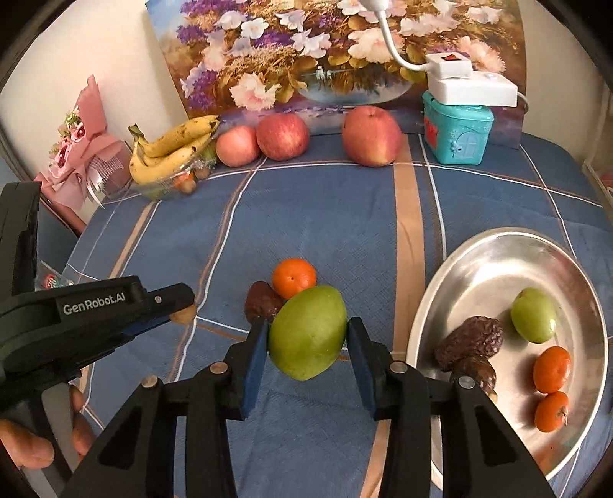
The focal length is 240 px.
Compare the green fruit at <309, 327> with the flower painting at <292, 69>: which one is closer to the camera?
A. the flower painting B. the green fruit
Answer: B
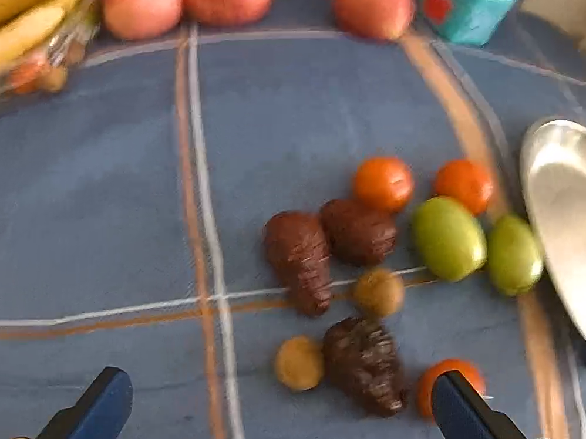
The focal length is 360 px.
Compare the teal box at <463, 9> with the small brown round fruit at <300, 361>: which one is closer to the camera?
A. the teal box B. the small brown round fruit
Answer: B
